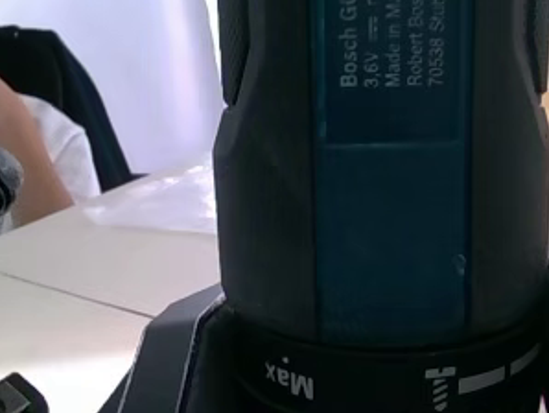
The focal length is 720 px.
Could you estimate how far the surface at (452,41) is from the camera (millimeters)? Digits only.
65
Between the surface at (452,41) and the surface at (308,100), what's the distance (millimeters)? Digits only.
14
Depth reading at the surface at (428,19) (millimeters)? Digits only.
65
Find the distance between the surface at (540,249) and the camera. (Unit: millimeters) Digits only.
74
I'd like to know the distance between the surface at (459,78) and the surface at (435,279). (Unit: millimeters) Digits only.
19
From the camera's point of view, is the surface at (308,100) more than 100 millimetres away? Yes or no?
No.
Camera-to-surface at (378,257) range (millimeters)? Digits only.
70
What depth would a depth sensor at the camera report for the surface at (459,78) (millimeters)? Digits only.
66
